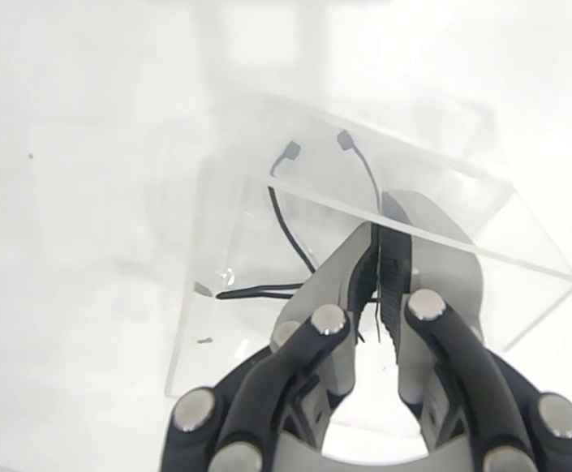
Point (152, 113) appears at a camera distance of 0.115m.
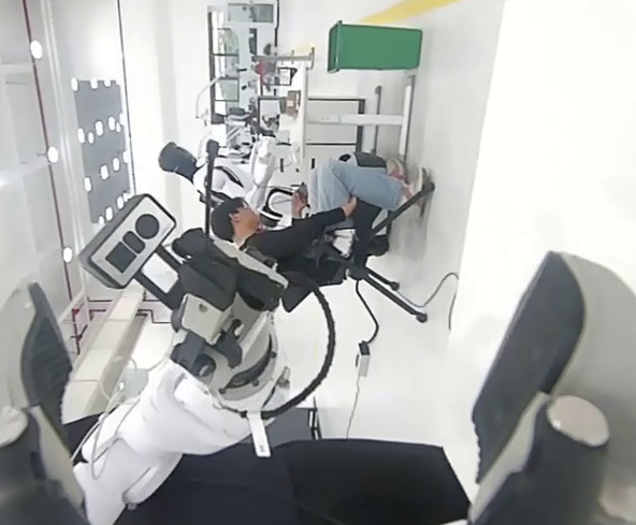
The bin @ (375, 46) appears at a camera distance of 2.464m.
